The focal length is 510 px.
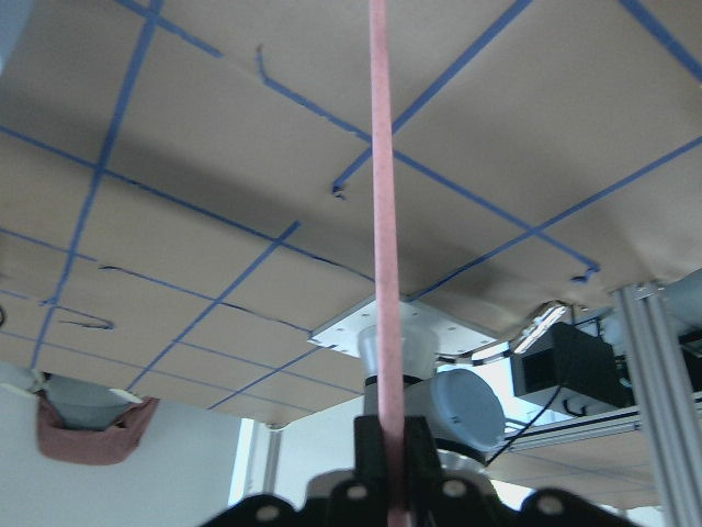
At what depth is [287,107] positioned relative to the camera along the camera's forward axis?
1.663 feet

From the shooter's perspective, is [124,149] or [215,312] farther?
[215,312]

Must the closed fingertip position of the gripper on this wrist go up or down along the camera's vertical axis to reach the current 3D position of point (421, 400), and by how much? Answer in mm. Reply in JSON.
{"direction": "down", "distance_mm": 135}

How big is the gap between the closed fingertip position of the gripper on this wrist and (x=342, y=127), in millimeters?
415

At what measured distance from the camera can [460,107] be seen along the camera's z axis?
49.2 cm

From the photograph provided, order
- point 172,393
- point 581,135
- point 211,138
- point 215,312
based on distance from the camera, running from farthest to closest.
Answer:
1. point 172,393
2. point 215,312
3. point 211,138
4. point 581,135

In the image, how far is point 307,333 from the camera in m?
0.976

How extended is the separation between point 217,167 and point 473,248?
349 mm

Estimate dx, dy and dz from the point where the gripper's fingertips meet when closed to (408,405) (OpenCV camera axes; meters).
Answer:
(0.069, 0.150, 0.587)

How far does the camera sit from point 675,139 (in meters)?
0.506

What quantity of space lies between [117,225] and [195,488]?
7.155ft

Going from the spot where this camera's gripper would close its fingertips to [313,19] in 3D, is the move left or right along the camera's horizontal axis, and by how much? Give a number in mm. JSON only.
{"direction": "left", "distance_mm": 45}

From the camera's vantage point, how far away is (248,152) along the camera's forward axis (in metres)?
0.565

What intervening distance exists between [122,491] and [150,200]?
2178mm

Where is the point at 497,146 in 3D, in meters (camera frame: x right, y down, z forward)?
(0.150, -0.122, 0.532)

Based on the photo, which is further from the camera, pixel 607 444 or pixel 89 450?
pixel 89 450

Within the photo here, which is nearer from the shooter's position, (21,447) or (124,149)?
(124,149)

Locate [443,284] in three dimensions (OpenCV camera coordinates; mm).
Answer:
(139, 33, 783)

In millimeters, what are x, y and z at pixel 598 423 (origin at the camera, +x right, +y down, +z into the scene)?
(516, 336, 1073)

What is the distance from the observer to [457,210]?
0.626 metres

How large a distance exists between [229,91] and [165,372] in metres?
0.932

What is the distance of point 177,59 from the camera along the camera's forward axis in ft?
1.534

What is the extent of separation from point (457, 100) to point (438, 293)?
38.2cm

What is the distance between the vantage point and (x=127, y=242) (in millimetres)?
743

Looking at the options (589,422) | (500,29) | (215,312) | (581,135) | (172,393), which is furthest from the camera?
(172,393)

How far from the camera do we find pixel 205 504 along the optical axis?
8.201 feet

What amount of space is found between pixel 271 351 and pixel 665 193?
0.771 m
